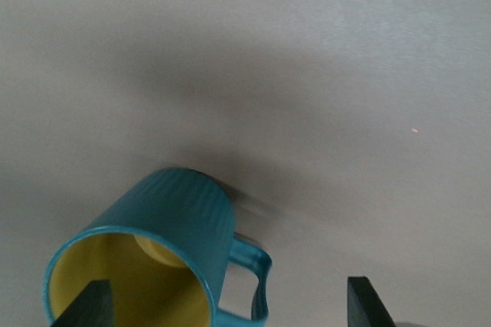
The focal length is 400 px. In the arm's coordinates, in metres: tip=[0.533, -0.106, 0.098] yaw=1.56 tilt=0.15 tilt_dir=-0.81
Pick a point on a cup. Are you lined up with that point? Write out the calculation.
Cup: pixel (163, 300)
Spot straight below the gripper: (254, 198)
Gap right in the picture ≈ -0.053 m
Gap up in the picture ≈ -0.054 m
Picture right, in the arm's axes = (cos(yaw), sin(yaw)) = (cos(1.56), sin(1.56)) = (0.011, 1.000)
Picture up, in the arm's axes = (-sin(yaw), cos(yaw)) = (-1.000, 0.011)
Move = gap right × picture right + gap up × picture up = -0.053 × (0.011, 1.000) + (-0.054) × (-1.000, 0.011) = (0.053, -0.054) m
Target = tip + move = (0.533, -0.106) + (0.053, -0.054) = (0.586, -0.160) m
Length of the move = √(0.053² + (-0.054)²) = 0.076 m
Lined up (within 0.02 m)? 0.076 ≥ 0.02, so no
